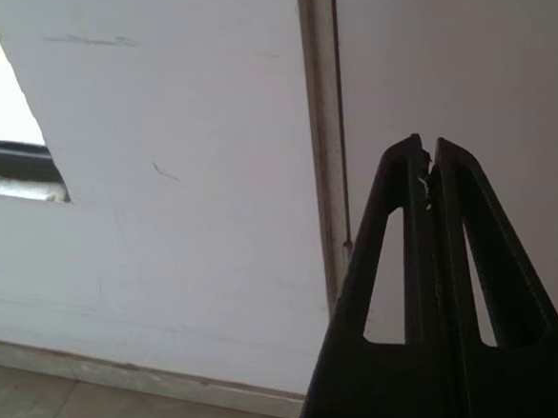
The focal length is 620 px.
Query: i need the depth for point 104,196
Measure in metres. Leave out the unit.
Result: 0.977
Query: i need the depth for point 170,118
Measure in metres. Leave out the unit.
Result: 0.831
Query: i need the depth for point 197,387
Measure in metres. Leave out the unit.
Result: 1.272
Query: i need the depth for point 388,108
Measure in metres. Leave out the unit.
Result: 0.749
